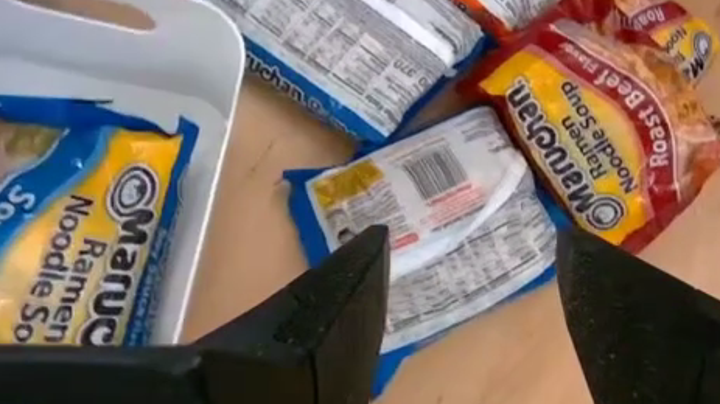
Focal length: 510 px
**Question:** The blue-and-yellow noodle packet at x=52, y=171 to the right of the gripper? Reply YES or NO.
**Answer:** NO

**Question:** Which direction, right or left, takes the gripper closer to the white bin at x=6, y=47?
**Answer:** left

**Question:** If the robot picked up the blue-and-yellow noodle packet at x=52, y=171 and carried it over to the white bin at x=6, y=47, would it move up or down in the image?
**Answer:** up

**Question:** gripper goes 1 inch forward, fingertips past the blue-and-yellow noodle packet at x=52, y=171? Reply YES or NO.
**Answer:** NO

